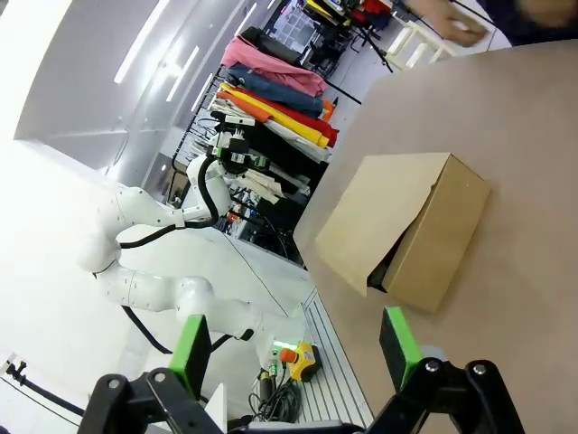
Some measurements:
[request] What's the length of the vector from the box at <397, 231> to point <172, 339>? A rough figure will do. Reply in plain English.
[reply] Straight-line distance, the box at <397, 231> to point <172, 339>: 196 centimetres.
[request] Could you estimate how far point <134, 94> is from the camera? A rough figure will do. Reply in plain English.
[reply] Point <134, 94> lies at roughly 336 centimetres from the camera.
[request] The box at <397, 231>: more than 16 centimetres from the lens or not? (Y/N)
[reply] Y
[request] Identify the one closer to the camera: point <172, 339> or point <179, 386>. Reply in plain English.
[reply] Weighing point <172, 339> against point <179, 386> for camera distance, the nearer is point <179, 386>.
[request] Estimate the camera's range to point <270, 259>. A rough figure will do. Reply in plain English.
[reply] The z-distance from the camera to point <270, 259> is 213 centimetres.
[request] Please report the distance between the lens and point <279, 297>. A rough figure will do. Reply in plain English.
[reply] The picture puts point <279, 297> at a depth of 203 centimetres.
